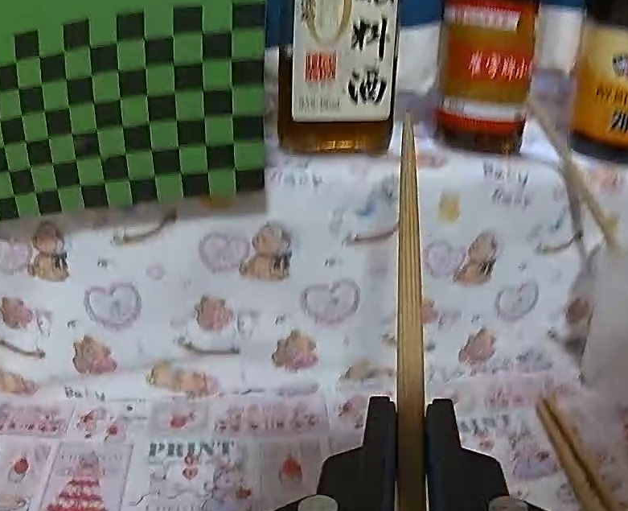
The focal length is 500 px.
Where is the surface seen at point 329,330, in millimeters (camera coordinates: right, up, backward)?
(9, -47, -307)

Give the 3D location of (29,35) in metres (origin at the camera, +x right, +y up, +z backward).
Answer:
(-0.135, 0.100, -0.184)

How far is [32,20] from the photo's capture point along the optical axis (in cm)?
18.1

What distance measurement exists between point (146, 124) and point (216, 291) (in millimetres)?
108

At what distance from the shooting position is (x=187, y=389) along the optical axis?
12.33 inches

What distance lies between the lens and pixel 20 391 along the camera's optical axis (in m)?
0.291

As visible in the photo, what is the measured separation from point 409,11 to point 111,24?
18.7cm

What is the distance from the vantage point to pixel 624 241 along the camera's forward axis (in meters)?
0.311

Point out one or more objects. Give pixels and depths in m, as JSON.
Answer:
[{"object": "green checkered box", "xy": [101, 78], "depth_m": 0.201}, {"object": "wooden chopstick", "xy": [408, 271], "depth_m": 0.167}]

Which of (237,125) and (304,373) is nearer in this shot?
(237,125)

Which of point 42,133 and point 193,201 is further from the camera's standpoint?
point 193,201

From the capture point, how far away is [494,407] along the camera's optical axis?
0.965ft

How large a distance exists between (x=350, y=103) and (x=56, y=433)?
10.91 inches

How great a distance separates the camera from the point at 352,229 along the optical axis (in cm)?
27.9

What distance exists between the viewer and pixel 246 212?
264 millimetres

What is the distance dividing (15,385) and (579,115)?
44.0cm

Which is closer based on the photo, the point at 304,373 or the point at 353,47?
the point at 353,47

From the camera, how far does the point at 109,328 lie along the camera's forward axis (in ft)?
0.921
